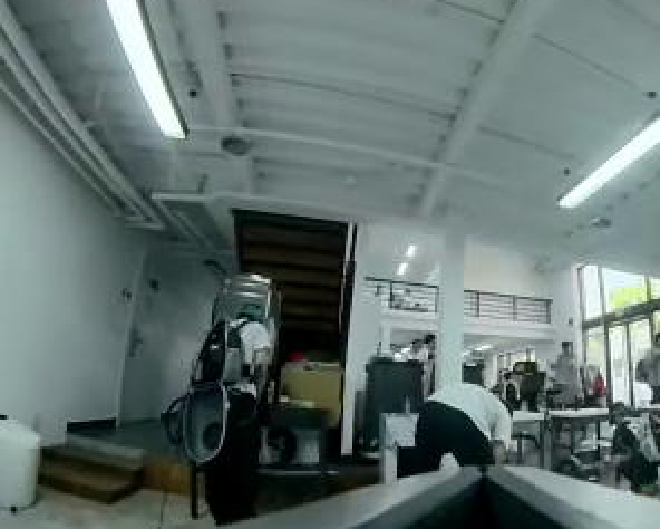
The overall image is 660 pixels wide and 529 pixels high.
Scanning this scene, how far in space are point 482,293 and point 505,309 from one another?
0.43 m

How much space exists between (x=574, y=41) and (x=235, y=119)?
229.3 cm

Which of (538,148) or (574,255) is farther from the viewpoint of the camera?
(574,255)

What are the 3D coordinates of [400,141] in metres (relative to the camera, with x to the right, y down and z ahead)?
(0.495, -0.965, 2.564)

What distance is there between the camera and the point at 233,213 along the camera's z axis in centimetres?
376.0

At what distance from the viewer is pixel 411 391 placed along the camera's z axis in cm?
299.2

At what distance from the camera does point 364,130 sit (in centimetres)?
254.5

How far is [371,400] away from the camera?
9.944 ft

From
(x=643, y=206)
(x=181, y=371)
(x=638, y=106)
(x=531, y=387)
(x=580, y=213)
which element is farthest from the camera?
(x=181, y=371)

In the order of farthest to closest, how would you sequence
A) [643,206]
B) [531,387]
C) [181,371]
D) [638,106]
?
[181,371]
[531,387]
[643,206]
[638,106]

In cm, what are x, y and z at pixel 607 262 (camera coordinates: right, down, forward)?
(331.5, -9.6, 315.7)

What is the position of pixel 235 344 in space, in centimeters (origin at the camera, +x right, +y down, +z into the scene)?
(-61.8, 49.4, 224.5)

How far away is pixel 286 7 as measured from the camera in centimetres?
173.4

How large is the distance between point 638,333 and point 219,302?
222.65 inches

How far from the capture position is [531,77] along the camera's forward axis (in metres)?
1.66

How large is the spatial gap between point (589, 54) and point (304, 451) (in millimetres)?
3614

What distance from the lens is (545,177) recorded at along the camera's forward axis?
96.53 inches

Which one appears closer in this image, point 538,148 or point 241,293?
point 538,148

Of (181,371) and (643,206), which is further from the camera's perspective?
(181,371)

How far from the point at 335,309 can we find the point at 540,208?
2.83 m

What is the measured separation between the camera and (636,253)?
3.09m

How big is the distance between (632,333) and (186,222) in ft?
20.76

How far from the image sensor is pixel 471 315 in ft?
15.28
